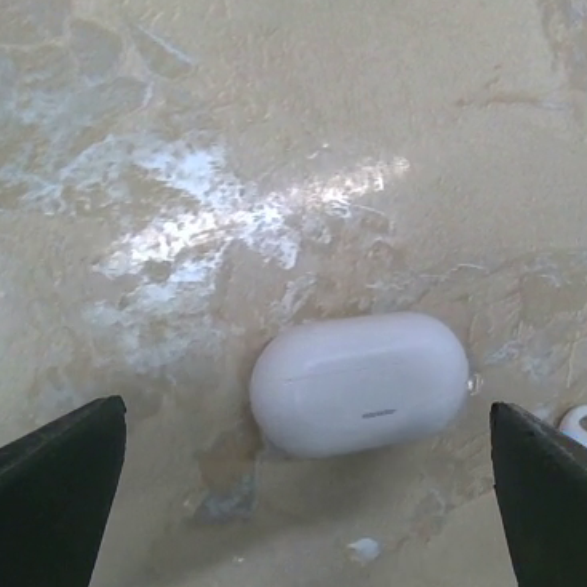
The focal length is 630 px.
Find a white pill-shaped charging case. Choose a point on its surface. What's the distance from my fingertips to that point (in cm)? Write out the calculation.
Where the fingertips would meet: at (305, 415), depth ≈ 14.8 cm
White pill-shaped charging case: at (346, 386), depth ≈ 17.6 cm
Ahead = object depth - fingertip depth = 17.6 - 14.8 = 2.8 cm
Right of the fingertips ≈ 1.0 cm
Down from the fingertips ≈ -0.4 cm
Straight-line distance = sqrt(ahead^2 + right^2 + down^2) = sqrt(2.8^2 + 1.0^2 + (-0.4)^2) = 3.0 cm
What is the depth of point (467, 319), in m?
0.214
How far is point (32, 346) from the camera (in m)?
0.176
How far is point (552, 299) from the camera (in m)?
0.223
